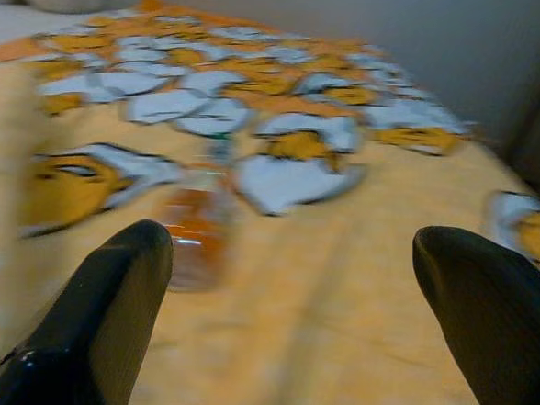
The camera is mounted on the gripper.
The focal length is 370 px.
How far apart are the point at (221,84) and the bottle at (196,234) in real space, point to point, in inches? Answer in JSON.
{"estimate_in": 16.7}
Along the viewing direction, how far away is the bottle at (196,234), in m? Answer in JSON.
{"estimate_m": 0.254}
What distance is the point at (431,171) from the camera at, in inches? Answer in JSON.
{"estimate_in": 16.9}
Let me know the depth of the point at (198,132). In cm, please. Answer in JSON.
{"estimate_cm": 43.8}
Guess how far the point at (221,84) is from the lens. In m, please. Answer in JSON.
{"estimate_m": 0.619}
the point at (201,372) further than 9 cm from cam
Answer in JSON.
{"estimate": true}
